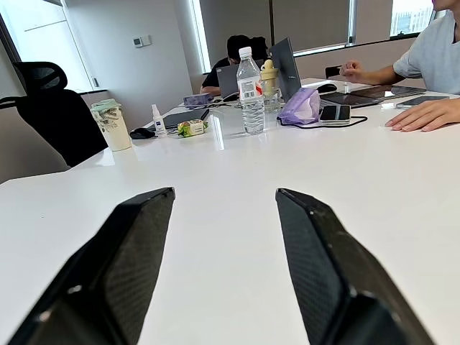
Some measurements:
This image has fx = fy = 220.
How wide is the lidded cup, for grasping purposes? Approx. 72 mm.
